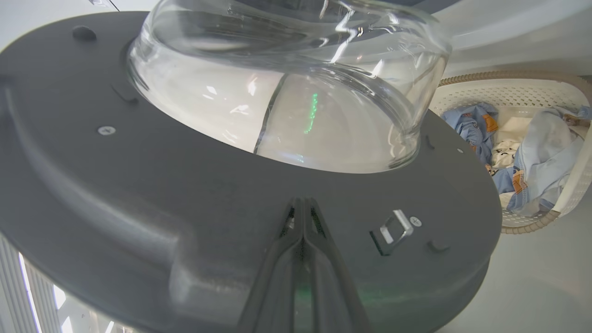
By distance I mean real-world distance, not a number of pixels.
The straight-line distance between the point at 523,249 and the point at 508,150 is 7.3 inches.
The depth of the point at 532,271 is 15.3 inches.
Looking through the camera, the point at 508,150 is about 16.3 inches away.
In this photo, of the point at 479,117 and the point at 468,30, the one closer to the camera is the point at 468,30.
